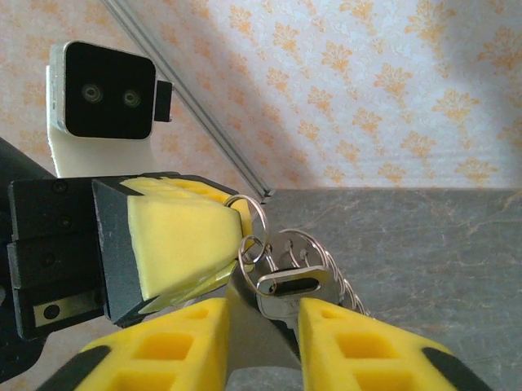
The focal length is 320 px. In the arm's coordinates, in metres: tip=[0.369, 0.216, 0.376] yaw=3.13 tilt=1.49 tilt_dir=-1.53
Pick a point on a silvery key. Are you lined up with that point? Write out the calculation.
Silvery key: pixel (294, 285)
Going straight down, the gripper lands at: (265, 312)
Error right in the picture ≈ 0.010 m
Error up in the picture ≈ 0.007 m
Picture right, in the arm's axes = (cos(yaw), sin(yaw)) = (cos(3.13), sin(3.13)) = (-1.000, 0.012)
Picture up, in the arm's axes = (-sin(yaw), cos(yaw)) = (-0.012, -1.000)
Move = error right × picture right + error up × picture up = 0.010 × (-1.000, 0.012) + 0.007 × (-0.012, -1.000) = (-0.010, -0.007) m
Target = tip + move = (0.369, 0.216) + (-0.010, -0.007) = (0.359, 0.209) m
Distance to move = √((-0.010)² + (-0.007)²) = 0.012 m
Lined up (within 0.02 m)? 0.012 < 0.02, so yes
